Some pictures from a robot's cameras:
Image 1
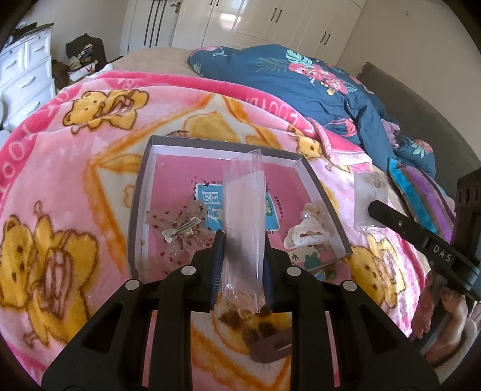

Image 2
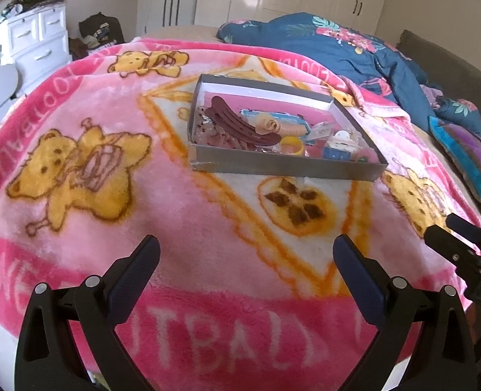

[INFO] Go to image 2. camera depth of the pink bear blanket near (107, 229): 16 cm.
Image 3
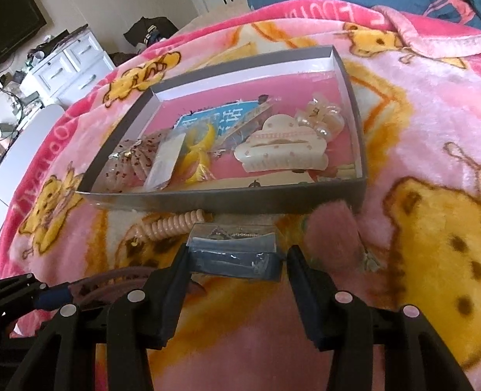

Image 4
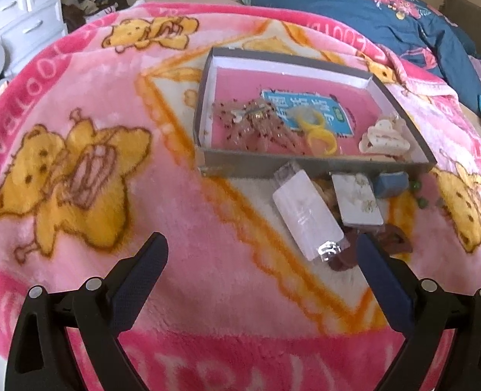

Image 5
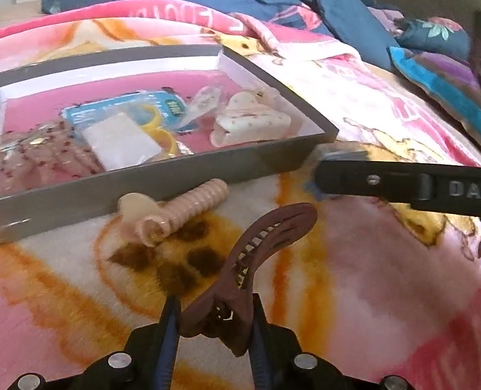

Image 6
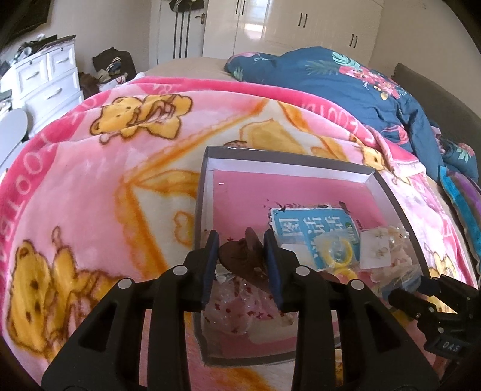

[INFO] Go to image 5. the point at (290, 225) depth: 14 cm.
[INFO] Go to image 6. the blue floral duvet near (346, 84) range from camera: 39 cm.
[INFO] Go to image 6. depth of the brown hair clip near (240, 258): 11 cm.
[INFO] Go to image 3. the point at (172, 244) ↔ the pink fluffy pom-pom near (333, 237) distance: 13 cm.
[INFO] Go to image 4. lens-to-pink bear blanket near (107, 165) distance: 22 cm.
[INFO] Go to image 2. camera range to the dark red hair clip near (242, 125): 27 cm.
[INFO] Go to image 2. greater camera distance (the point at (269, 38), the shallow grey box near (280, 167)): The point at (269, 38).
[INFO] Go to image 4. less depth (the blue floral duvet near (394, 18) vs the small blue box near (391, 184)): The small blue box.
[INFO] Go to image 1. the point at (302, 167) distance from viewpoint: 37 cm.
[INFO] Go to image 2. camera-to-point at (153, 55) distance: 45 cm.
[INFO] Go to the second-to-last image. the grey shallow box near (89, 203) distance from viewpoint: 17 cm.
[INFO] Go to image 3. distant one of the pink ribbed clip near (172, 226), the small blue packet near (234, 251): The pink ribbed clip.
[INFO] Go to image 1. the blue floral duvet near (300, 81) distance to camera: 48 cm.
